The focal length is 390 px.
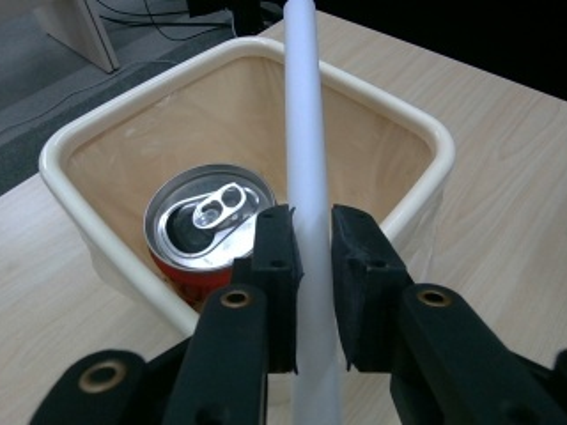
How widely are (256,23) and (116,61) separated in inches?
23.87

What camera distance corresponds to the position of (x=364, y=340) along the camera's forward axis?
8.1 cm

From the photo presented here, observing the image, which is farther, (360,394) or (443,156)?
(360,394)

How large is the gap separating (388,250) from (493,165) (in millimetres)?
342

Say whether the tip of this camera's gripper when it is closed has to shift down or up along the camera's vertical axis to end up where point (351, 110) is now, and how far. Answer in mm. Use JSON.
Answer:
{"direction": "up", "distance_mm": 67}

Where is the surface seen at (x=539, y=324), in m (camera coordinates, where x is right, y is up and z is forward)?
(0.188, -0.083, 0.280)

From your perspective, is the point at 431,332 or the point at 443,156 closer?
the point at 431,332

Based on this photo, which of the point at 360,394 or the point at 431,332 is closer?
the point at 431,332

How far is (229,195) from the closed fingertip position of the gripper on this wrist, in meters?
0.057

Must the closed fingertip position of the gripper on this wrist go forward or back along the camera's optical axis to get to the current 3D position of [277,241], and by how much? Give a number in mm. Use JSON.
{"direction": "back", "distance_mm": 25}

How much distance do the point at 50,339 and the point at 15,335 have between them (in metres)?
0.029

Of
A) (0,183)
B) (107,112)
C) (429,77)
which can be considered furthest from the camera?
(0,183)

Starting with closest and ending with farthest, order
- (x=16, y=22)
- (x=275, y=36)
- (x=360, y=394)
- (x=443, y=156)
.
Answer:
(x=443, y=156) → (x=360, y=394) → (x=275, y=36) → (x=16, y=22)

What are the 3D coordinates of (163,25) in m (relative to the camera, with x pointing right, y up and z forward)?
(-0.551, 0.862, 1.762)

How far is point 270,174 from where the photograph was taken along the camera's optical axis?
315mm

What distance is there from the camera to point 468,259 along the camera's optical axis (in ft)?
1.028

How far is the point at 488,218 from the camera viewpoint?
1.103ft

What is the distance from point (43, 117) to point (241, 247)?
5.237 ft

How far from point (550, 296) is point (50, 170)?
0.342m

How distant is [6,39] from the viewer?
5.767ft

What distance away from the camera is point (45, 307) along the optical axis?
0.975ft

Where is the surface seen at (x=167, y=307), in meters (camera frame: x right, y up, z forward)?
(-0.041, -0.034, 0.136)

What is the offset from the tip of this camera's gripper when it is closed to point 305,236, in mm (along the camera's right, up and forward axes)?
(-3, 1, -7)

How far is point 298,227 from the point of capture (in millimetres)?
109

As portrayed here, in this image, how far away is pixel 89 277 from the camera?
312 millimetres

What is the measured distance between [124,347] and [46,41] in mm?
1962

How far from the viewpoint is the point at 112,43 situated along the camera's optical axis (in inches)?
66.65
